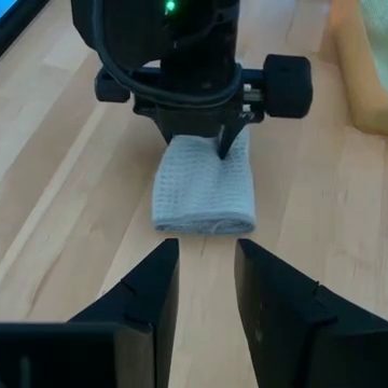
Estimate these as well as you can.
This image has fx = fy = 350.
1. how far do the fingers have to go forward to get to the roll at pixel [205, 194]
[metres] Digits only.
0.221
